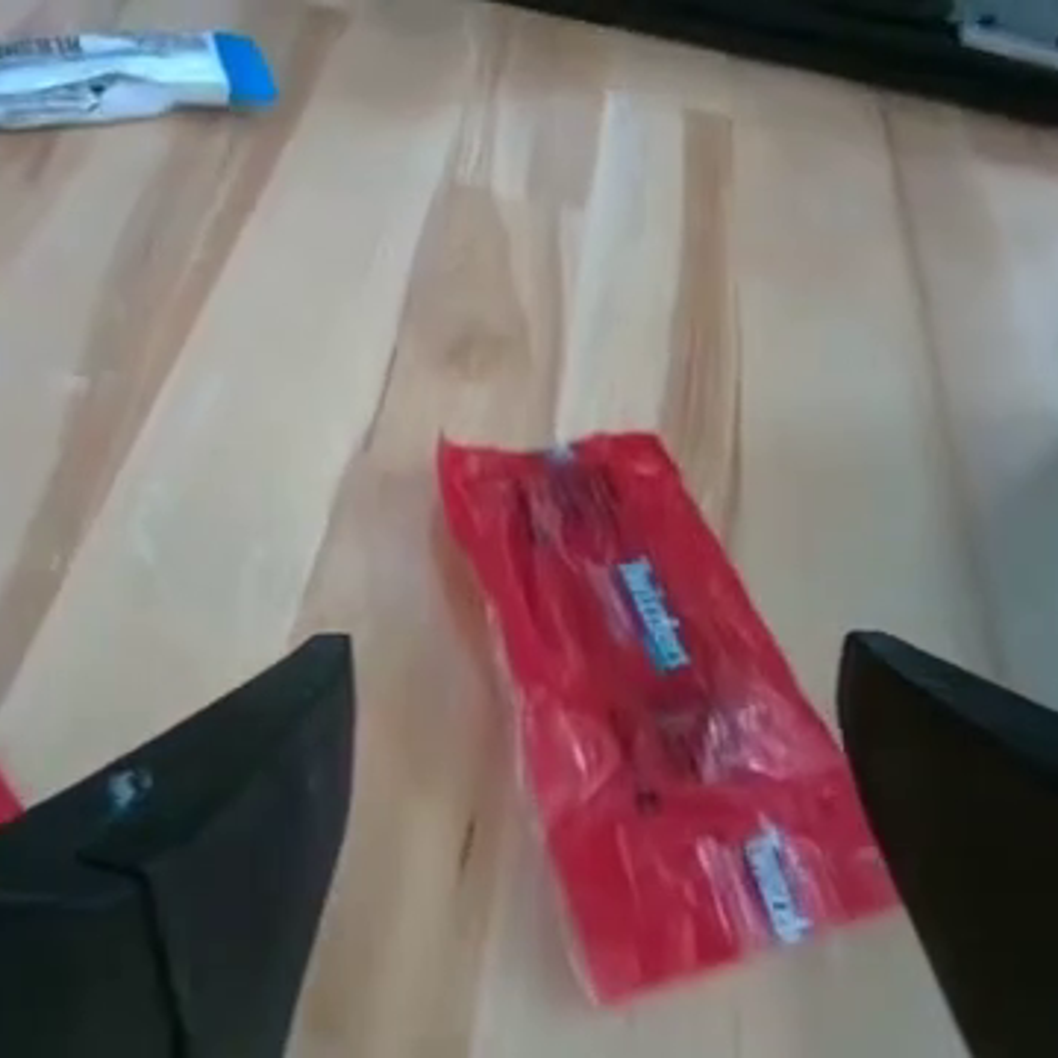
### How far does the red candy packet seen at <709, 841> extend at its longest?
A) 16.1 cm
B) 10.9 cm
B) 10.9 cm

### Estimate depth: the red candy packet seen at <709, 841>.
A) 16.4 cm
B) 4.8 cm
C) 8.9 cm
A) 16.4 cm

